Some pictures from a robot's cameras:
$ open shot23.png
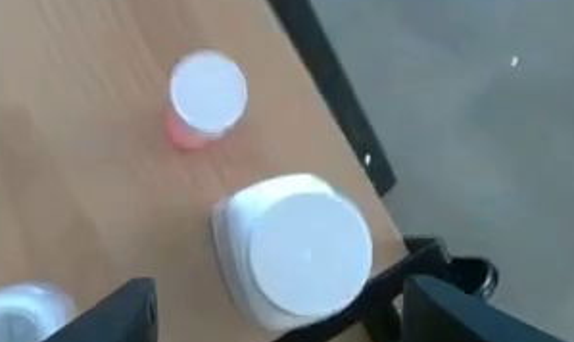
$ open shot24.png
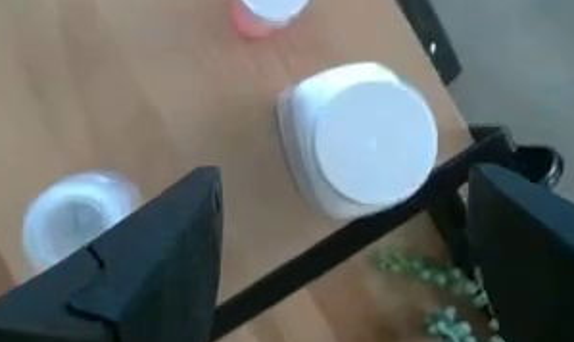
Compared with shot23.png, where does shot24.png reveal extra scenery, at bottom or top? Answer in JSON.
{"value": "bottom"}

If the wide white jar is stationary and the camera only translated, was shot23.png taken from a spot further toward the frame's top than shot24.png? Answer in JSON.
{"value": "yes"}

